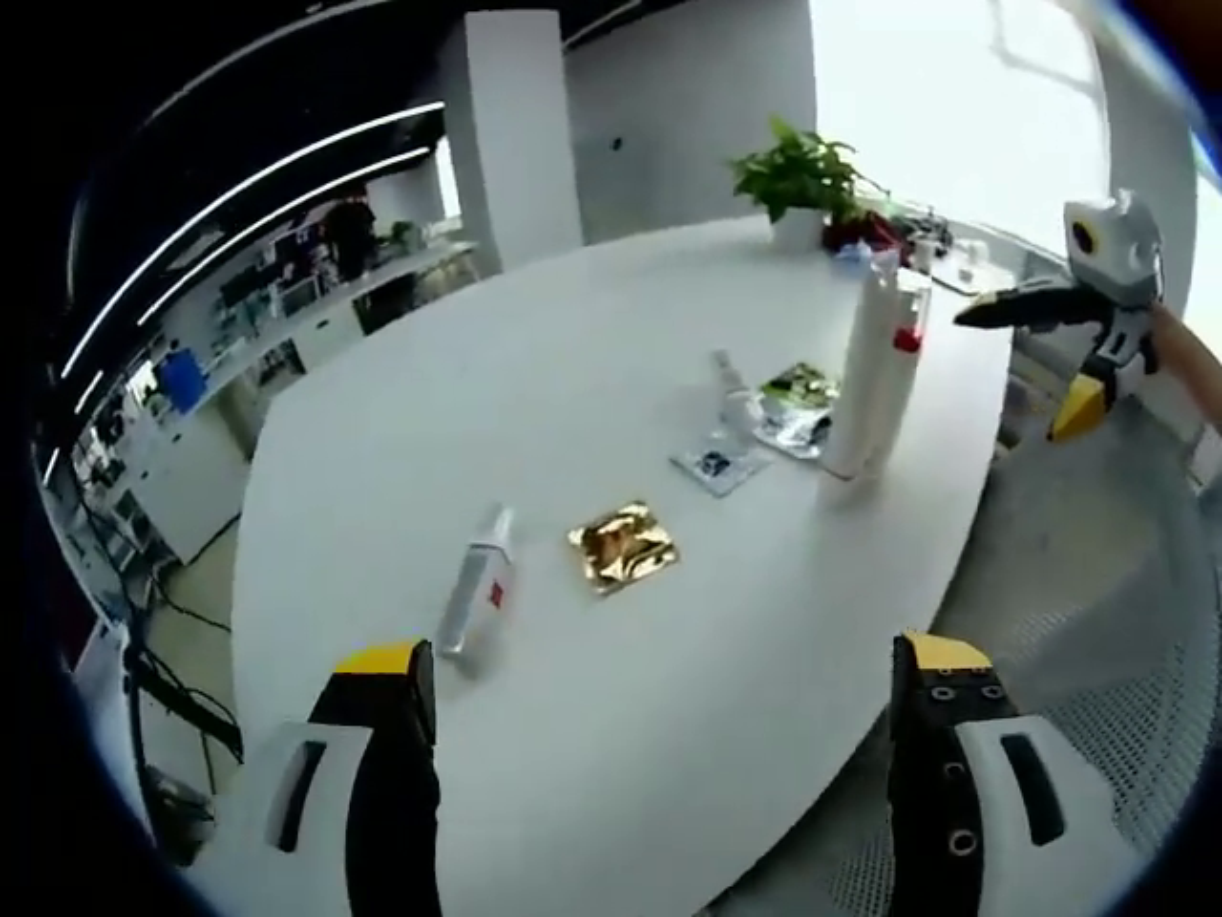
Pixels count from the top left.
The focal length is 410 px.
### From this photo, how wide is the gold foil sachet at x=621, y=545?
6.2 centimetres.

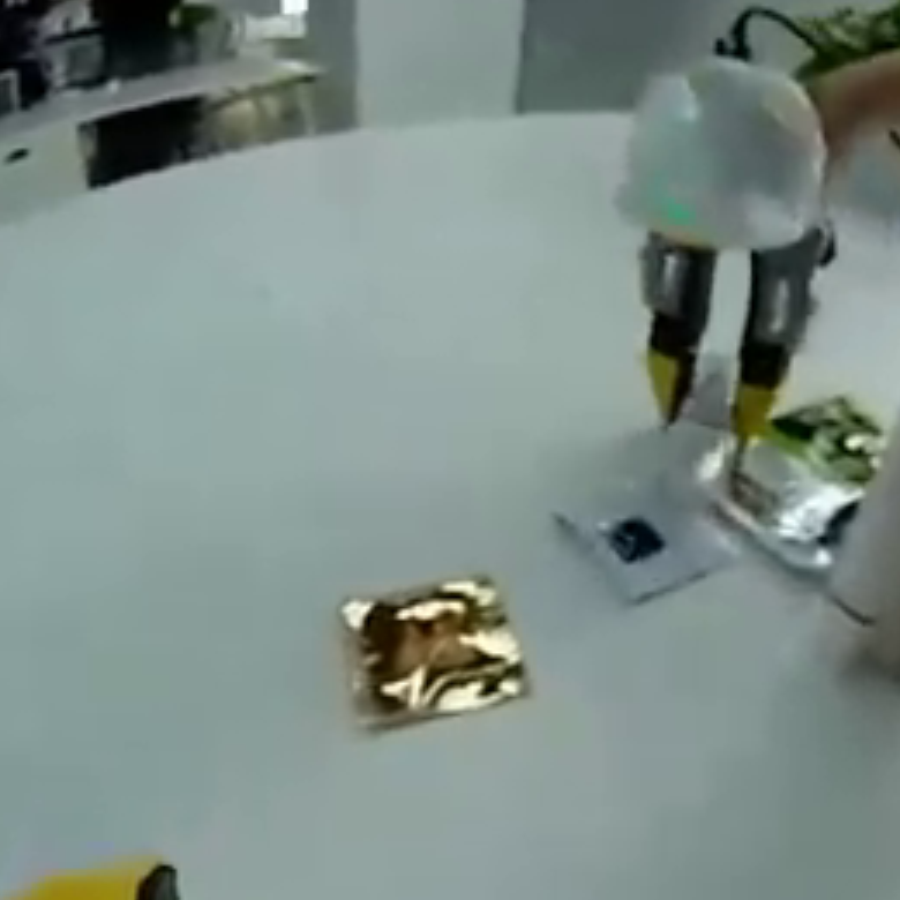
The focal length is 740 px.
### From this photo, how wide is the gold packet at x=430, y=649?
6.3 centimetres.

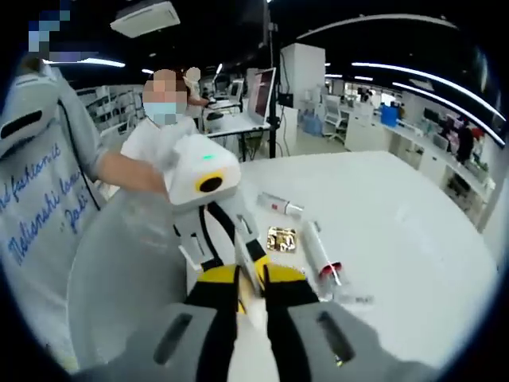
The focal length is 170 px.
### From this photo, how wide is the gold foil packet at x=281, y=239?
6.2 centimetres.

